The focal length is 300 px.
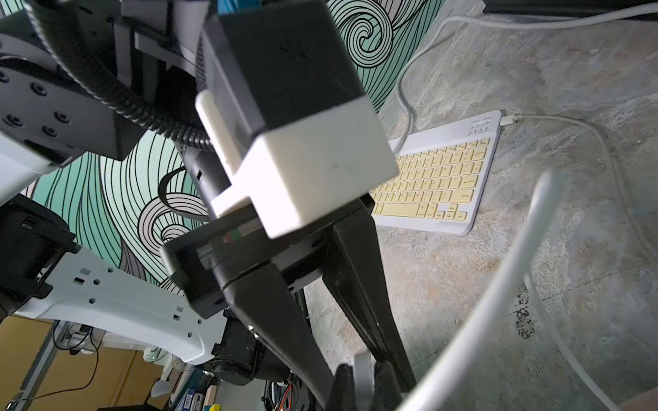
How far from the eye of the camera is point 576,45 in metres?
0.285

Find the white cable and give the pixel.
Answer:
[498,293]

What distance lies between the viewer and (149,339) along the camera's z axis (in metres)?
0.403

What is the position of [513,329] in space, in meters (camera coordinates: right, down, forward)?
(0.152, 0.095, 0.232)

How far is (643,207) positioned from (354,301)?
0.212m

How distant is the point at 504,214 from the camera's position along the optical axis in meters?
0.283

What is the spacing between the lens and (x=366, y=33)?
63.8 centimetres

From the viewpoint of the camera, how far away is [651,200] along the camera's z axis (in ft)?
0.610

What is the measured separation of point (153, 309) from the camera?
40.6 cm

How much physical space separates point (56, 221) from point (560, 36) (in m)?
0.577

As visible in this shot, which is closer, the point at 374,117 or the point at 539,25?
the point at 374,117

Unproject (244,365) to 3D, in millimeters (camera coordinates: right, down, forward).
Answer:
(-126, 229, 476)

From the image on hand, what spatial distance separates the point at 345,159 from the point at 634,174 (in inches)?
9.90

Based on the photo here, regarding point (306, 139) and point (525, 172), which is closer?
point (306, 139)

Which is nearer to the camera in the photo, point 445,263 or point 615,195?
point 615,195

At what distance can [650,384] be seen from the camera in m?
0.155

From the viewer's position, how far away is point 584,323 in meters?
0.193

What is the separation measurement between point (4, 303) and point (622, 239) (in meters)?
0.522
